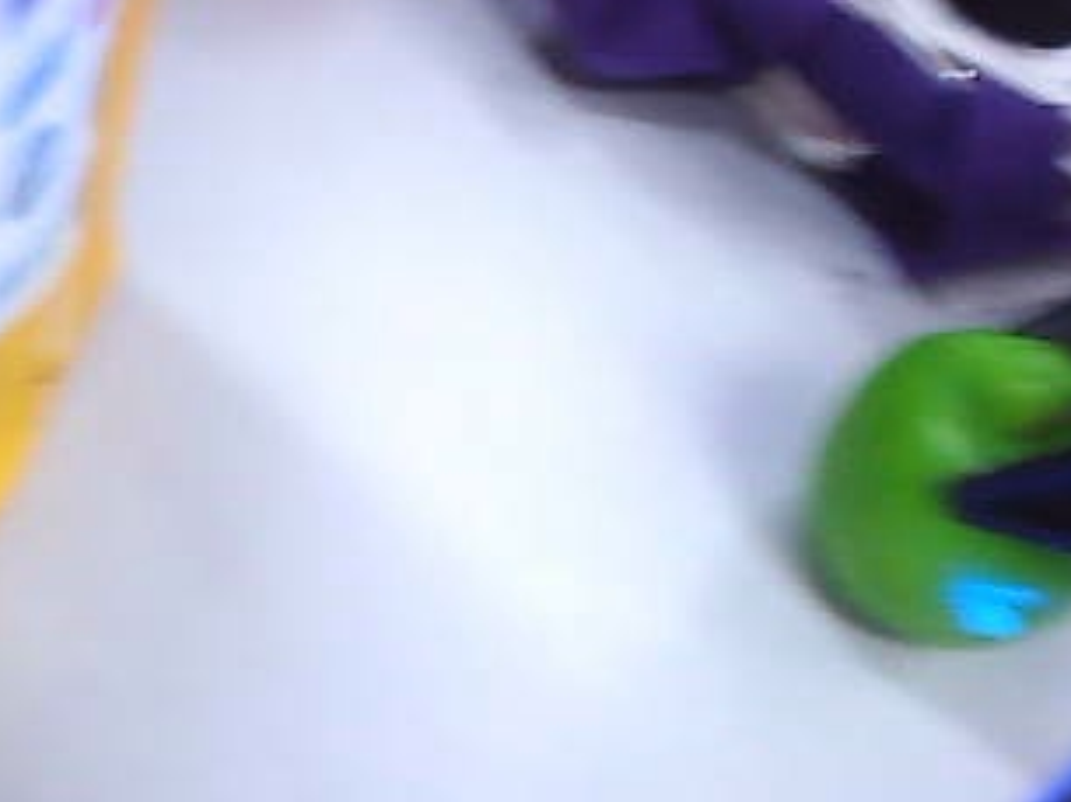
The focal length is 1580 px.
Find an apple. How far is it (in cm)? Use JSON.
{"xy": [957, 404], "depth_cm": 39.3}
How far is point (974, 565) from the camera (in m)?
0.389
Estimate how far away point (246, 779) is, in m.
0.355
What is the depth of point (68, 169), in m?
0.261
